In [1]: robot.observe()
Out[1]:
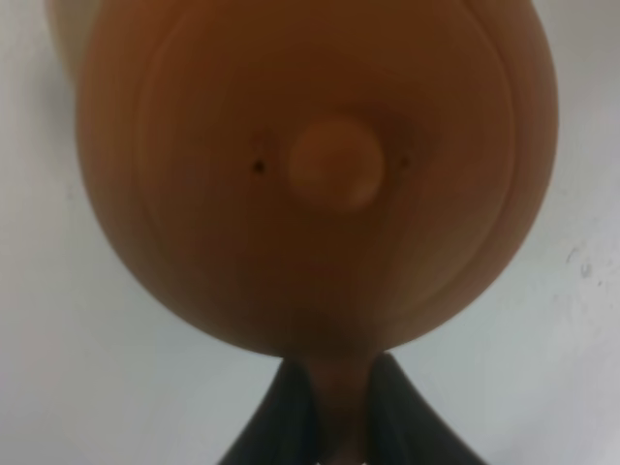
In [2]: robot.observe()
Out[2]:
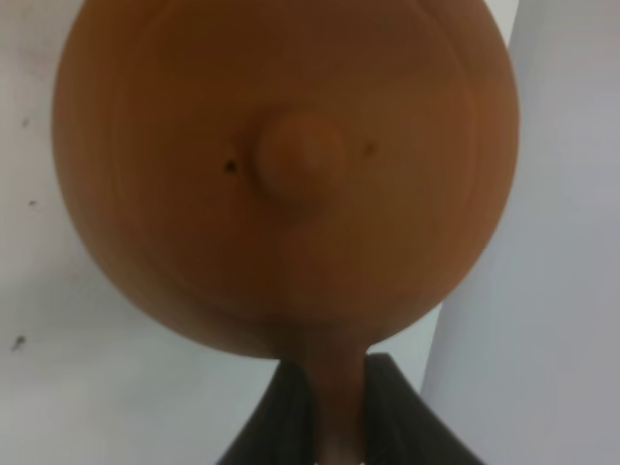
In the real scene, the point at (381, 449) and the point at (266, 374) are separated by 145 millimeters, point to point.
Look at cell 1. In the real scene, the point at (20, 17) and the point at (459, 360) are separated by 171 millimeters, point to point.
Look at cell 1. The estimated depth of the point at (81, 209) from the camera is 153 millimeters.
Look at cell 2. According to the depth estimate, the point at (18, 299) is 143 millimeters from the camera.
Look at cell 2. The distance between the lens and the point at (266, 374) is 233 millimeters.
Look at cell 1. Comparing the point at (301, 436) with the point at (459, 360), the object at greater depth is the point at (459, 360).
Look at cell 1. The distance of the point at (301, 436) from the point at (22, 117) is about 100 millimeters.
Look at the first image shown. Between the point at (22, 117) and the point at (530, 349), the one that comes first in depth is the point at (22, 117).
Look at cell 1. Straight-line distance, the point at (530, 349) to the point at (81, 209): 161 millimeters.
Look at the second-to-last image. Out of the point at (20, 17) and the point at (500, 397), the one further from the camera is the point at (500, 397).
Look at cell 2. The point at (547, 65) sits 394 millimeters from the camera.
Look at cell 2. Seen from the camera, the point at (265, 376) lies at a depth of 233 millimeters.
